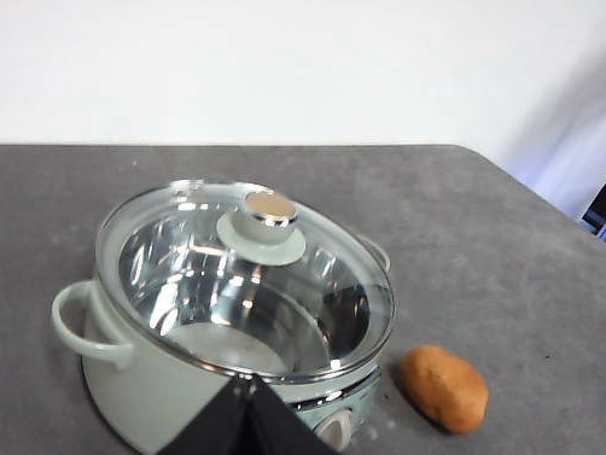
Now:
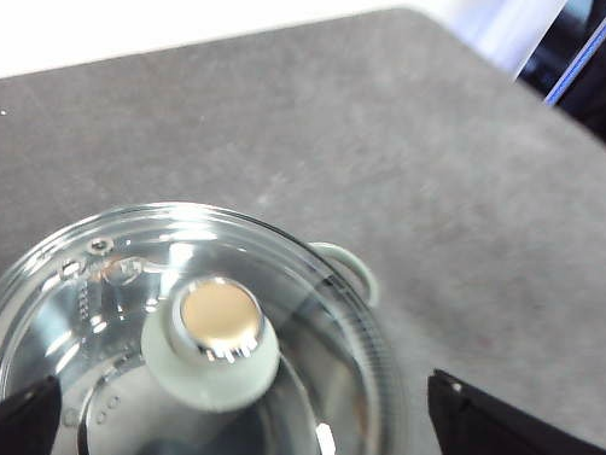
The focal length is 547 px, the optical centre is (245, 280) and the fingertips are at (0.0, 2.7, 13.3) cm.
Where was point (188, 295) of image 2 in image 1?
[252, 194]
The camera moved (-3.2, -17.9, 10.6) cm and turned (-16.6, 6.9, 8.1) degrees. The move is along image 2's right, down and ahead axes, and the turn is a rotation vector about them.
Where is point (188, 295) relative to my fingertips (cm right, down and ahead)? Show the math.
Match in image 1: (252, 194)
Lens distortion: small
Corrected for the turn = (252, 194) rotated by (16.6, -6.9, -8.1) degrees = (158, 23)
Shift in y = 23 − 295 = -272 px
Pixels from centre = 23 − 280 = -257 px
Depth = (focal length × move down − pixels from centre × move ahead) / shift = (547 × (-17.9) − (-257) × 10.6) / (-272) = (-9791.3 − (-2724.2)) / (-272) = -7067.1 / (-272) = 26.0 cm
Right of the camera = (x − centre x) × depth / focal length = (188 − 245) × 26.0 / 547 = -2.7 cm
Down from the camera = (y − centre y) × depth / focal length = (295 − 280) × 26.0 / 547 = 0.7 cm
Offset = (right, down, depth) − fingertips = (-2.7, 0.7, 26.0) − (0.0, 2.7, 13.3) = (-2.7, -2.0, 12.7) cm
Would the fingertips close on that exact spot? no
